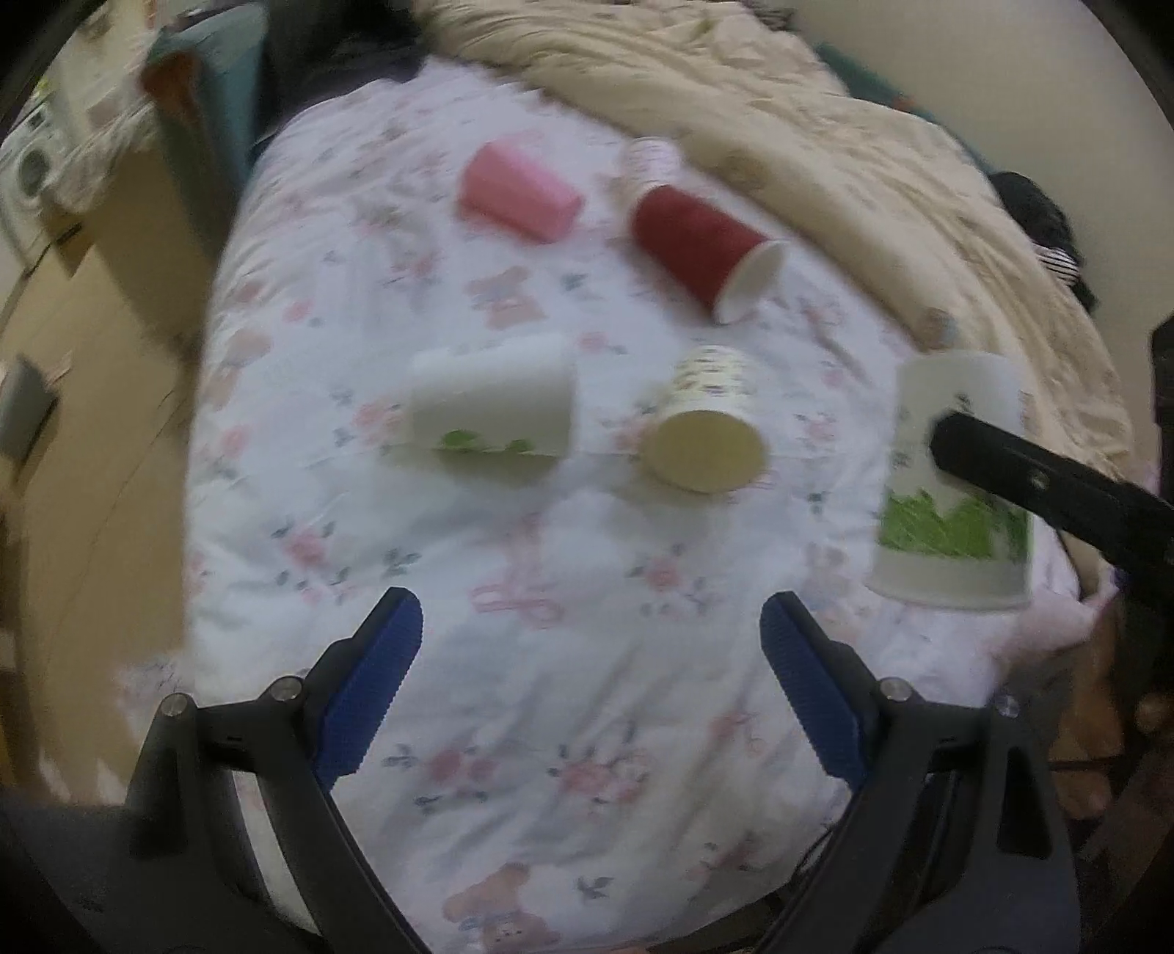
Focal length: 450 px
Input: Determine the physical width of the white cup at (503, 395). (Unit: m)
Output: 0.054 meters
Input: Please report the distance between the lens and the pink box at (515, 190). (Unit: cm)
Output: 31.0 centimeters
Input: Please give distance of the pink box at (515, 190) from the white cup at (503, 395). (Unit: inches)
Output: 8.5 inches
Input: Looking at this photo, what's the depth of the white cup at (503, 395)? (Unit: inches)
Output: 8.2 inches
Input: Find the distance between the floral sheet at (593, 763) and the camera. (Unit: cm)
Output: 19.3 centimeters
